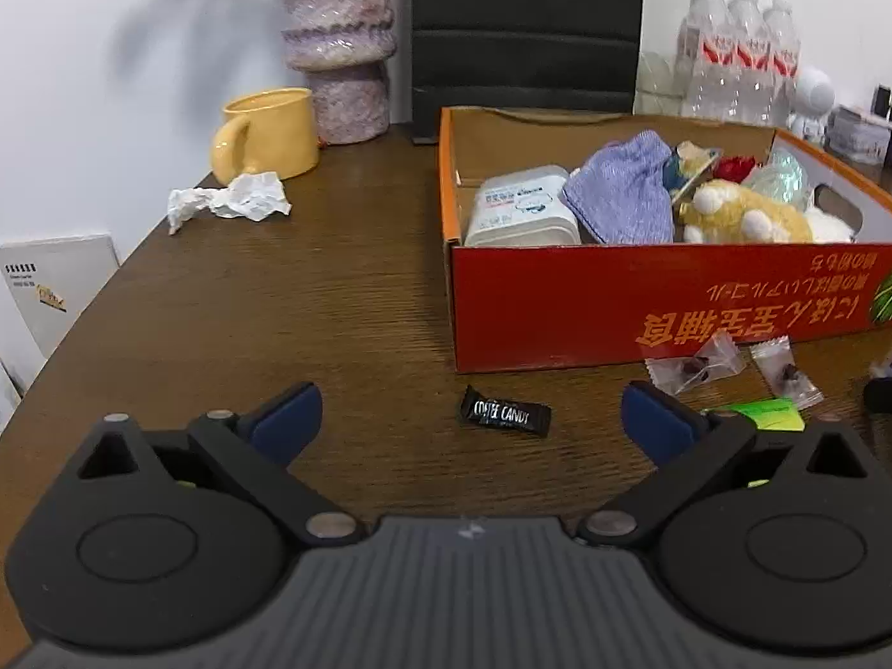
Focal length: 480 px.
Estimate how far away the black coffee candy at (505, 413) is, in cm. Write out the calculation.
Physical span ~ 4.0 cm
Opposite edges: (460, 402), (549, 425)
Apparent span = sqrt((549 - 460)**2 + (425 - 402)**2) = 92 px
Distance from the camera = focal length * physical span / apparent span = 480 * 4.0 / 92 = 20.9 cm
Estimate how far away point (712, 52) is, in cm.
53.8
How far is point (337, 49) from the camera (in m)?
0.457
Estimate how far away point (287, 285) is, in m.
0.290
